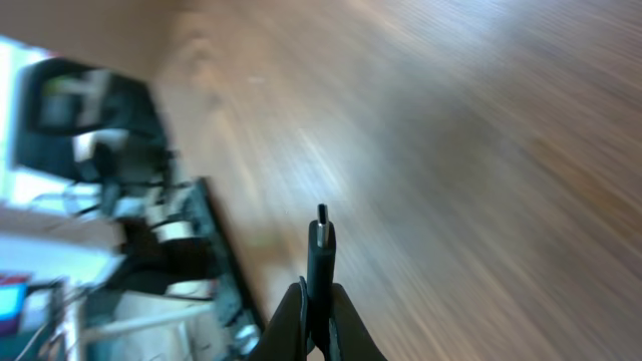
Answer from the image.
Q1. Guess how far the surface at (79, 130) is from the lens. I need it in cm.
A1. 164.0 centimetres.

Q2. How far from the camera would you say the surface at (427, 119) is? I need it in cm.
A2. 27.7 centimetres.

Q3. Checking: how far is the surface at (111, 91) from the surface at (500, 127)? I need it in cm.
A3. 199.3 centimetres.

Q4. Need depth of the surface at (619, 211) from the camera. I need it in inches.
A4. 7.4 inches.

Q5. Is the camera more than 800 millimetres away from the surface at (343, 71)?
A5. No.

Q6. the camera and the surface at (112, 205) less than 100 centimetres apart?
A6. No.

